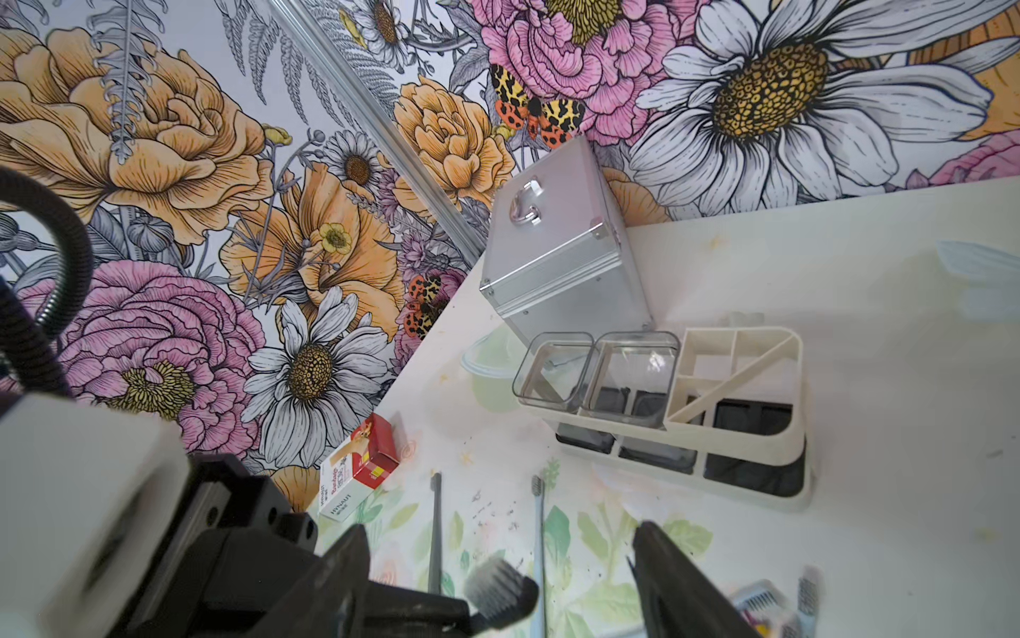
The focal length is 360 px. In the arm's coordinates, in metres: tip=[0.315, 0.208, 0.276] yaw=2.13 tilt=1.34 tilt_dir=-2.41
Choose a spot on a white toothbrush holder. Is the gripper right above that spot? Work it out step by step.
White toothbrush holder: pixel (739, 442)
Going straight down, the gripper lands: below the image
Gap right in the image ~ 0.066 m
Gap up in the image ~ 0.090 m
Image right, in the arm's axes = (cos(yaw), sin(yaw)) = (cos(2.13), sin(2.13)) = (-0.531, 0.848)
Image up, in the arm's axes = (-sin(yaw), cos(yaw)) = (-0.848, -0.531)
Move = gap right * image right + gap up * image up = 0.066 * (-0.531, 0.848) + 0.090 * (-0.848, -0.531) = (-0.111, 0.008) m
New position = tip + move = (0.315, 0.208) + (-0.111, 0.008) = (0.204, 0.216) m
Length of the move = sqrt((-0.111)**2 + 0.008**2) = 0.111 m
Lined up (within 0.02 m)? 0.111 >= 0.02, so no
